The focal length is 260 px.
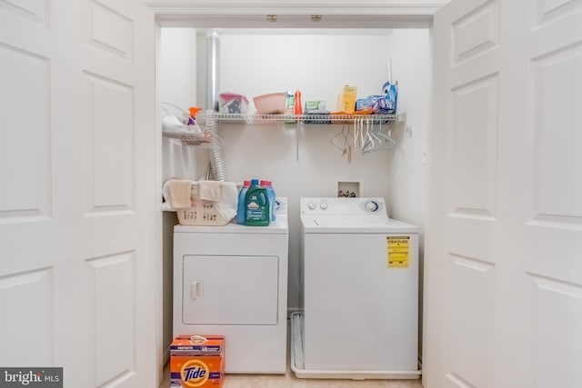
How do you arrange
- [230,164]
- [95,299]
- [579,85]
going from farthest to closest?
1. [230,164]
2. [95,299]
3. [579,85]

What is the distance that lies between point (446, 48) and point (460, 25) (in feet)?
0.34

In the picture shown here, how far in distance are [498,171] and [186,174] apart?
2032 mm

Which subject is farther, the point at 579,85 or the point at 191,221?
the point at 191,221

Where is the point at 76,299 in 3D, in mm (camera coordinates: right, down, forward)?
(-915, 451, 1128)

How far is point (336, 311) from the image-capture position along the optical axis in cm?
161

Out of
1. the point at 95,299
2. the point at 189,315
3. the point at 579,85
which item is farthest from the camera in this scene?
the point at 189,315

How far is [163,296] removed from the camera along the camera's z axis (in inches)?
68.1

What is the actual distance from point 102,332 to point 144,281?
0.27 meters

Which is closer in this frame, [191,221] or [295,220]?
[191,221]

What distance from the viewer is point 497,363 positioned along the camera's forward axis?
1135mm

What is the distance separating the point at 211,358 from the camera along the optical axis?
1489 millimetres

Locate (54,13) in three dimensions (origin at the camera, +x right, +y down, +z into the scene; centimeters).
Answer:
(-93, -71, 104)

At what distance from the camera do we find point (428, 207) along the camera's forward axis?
59.8 inches

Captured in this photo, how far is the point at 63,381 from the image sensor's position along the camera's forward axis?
1.10 meters

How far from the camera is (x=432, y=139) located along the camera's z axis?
1438 millimetres

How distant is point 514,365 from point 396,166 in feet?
4.99

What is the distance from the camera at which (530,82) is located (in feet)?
3.35

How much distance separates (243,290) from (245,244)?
276 millimetres

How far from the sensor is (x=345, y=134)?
2443 mm

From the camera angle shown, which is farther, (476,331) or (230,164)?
(230,164)

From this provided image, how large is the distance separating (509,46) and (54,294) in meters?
2.10

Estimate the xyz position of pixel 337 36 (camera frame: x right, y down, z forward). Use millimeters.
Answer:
(435, -1461, 2453)
